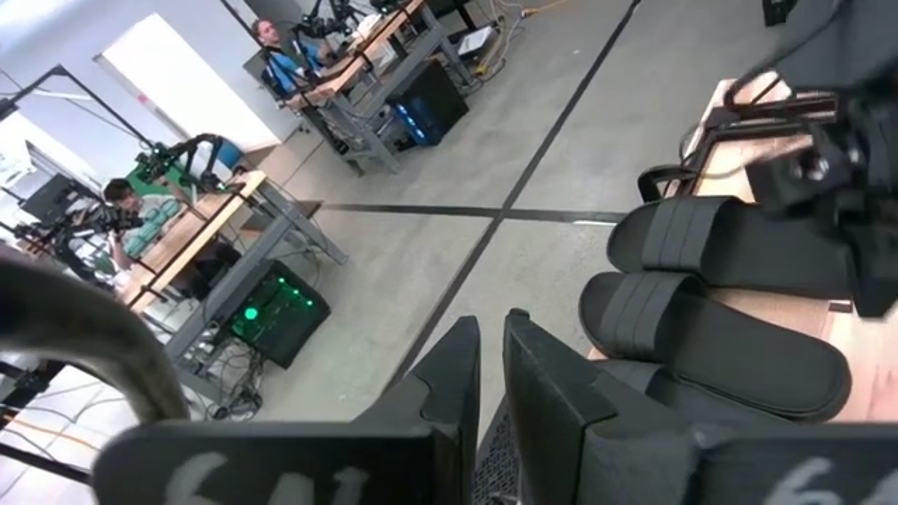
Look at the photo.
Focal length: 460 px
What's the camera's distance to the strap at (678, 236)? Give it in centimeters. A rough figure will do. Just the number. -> 49
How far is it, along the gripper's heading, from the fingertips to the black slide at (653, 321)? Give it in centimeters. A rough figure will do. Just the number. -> 30
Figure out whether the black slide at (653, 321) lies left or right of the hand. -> right
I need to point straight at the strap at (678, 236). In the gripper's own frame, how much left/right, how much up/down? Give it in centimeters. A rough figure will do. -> right by 23 and down by 9
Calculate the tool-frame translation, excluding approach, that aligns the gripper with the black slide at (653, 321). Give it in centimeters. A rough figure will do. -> right by 19 and down by 16
